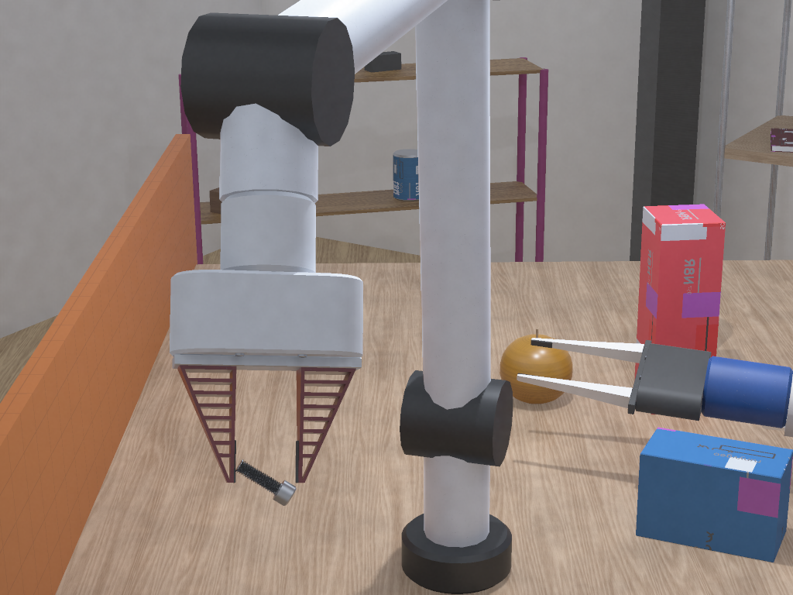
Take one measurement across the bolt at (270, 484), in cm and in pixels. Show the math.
Real size: about 3.3 cm
Endpoints: (238, 464), (291, 497)
Size in pixels = sqrt((291 - 238)^2 + (497 - 464)^2) = 62 px
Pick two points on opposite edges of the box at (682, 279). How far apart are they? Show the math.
Real size: about 8.8 cm
Endpoints: (640, 277), (721, 281)
Size in pixels = sqrt((721 - 640)^2 + (281 - 277)^2) = 81 px
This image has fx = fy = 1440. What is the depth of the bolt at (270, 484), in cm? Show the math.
Distance from the camera = focal length * real size / size in pixels = 1440 * 3.3 / 62 = 76.6 cm
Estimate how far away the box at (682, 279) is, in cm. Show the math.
Distance from the camera = focal length * real size / size in pixels = 1440 * 8.8 / 81 = 156.4 cm
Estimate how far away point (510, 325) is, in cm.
179.0
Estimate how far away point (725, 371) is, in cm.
133.5
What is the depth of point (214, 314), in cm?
76.7
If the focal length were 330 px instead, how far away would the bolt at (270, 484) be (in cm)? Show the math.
Distance from the camera = focal length * real size / size in pixels = 330 * 3.3 / 62 = 17.6 cm
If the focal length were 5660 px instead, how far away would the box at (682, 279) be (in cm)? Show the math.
Distance from the camera = focal length * real size / size in pixels = 5660 * 8.8 / 81 = 614.9 cm
